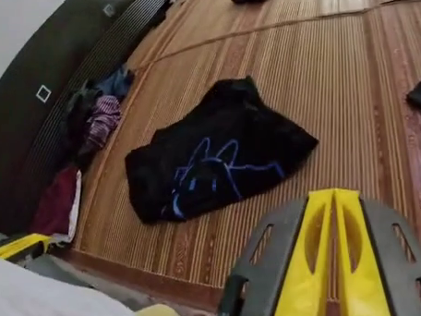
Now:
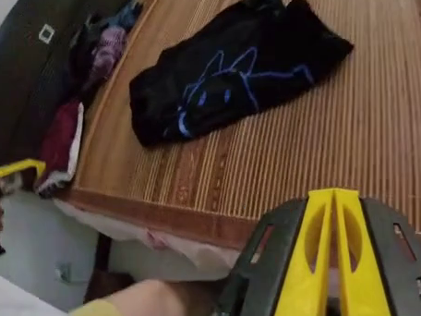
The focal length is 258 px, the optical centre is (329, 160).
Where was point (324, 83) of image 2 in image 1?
[293, 176]
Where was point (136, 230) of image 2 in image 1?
[137, 294]
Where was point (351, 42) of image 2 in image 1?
[316, 137]
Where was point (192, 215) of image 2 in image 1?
[188, 286]
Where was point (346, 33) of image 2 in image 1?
[312, 129]
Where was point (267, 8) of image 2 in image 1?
[246, 102]
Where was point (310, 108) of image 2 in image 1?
[282, 199]
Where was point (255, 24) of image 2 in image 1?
[236, 117]
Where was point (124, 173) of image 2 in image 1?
[124, 242]
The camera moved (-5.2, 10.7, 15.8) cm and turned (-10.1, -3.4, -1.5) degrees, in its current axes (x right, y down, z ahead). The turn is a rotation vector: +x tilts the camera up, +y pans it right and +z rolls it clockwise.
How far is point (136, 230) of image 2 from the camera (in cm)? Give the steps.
Match in image 1: (137, 294)
Lens distortion: too large to triangulate
Depth ≈ 69.6 cm
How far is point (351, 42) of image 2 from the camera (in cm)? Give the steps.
Match in image 1: (316, 137)
Lens distortion: too large to triangulate
Depth ≈ 67.5 cm
